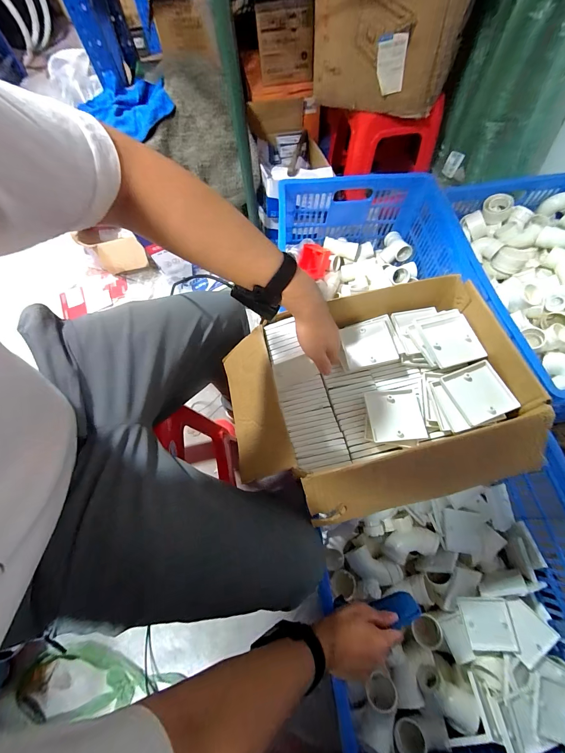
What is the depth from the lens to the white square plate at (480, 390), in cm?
46.6
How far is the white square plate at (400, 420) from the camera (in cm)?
49.2
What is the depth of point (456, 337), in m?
0.499
